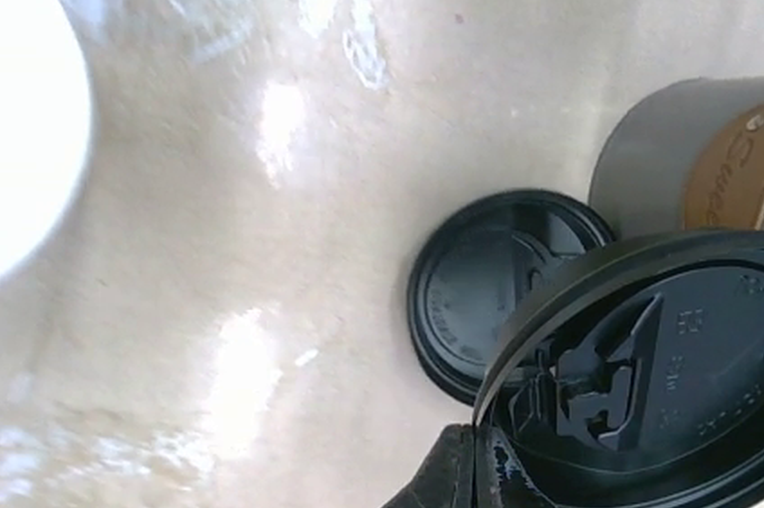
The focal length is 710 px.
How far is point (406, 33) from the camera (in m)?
0.26
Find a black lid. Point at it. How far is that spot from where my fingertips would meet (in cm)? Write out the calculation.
Where the fingertips would meet: pixel (476, 442), depth ≈ 14.9 cm
Black lid: pixel (498, 247), depth ≈ 28.4 cm
Ahead = object depth − fingertip depth = 28.4 − 14.9 = 13.5 cm
Right of the fingertips ≈ 0.8 cm
Down from the fingertips ≈ -6.2 cm
Total distance = √(ahead² + right² + down²) = √(13.5² + 0.8² + (-6.2)²) = 14.9 cm
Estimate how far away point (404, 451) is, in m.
0.31
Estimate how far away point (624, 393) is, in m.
0.16
